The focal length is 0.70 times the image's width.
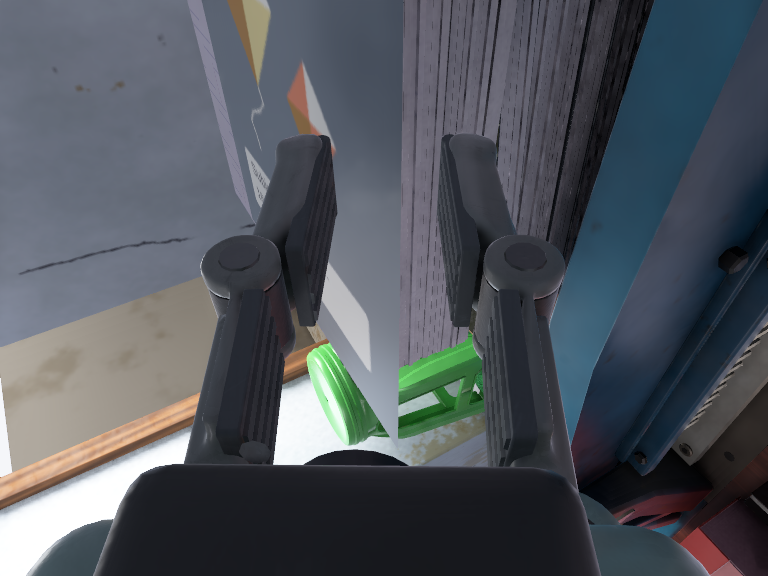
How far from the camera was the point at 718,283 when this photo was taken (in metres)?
0.251

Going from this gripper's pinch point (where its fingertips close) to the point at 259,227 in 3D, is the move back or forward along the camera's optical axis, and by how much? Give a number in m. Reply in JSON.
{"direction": "back", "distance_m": 0.023}

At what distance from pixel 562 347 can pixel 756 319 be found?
0.281 feet

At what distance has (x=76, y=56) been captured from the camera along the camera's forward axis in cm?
46.8

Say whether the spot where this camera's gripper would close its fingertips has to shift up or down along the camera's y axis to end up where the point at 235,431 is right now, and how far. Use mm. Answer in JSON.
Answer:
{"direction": "down", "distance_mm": 40}

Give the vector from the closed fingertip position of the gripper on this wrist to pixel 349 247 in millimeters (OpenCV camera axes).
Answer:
(-14, 4, 74)

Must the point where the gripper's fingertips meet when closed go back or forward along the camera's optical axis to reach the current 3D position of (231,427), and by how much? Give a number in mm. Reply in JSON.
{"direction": "back", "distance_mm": 56}

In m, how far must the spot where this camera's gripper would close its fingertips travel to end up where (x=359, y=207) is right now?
0.050

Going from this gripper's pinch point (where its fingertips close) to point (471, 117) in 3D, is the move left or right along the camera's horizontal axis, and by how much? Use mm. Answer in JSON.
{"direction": "right", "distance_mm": 32}

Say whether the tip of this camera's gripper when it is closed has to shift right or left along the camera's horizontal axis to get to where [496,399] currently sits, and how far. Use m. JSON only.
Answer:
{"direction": "right", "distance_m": 0.018}

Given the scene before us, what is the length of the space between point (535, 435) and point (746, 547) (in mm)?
355

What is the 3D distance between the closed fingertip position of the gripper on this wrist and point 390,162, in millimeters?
21

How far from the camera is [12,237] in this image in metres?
0.550

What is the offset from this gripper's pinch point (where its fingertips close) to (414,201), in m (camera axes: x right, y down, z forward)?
(0.012, -0.014, 0.079)

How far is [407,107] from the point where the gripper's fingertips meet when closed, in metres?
0.066

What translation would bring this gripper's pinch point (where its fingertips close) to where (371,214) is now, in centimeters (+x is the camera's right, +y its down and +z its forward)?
(-0.4, -0.4, 4.2)

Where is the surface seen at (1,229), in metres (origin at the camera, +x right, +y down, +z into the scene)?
(-0.379, -0.058, 0.539)

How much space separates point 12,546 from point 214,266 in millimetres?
1914

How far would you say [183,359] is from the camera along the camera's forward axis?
13.043 feet

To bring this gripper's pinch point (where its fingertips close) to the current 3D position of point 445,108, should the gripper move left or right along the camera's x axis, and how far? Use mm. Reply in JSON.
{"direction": "right", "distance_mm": 22}
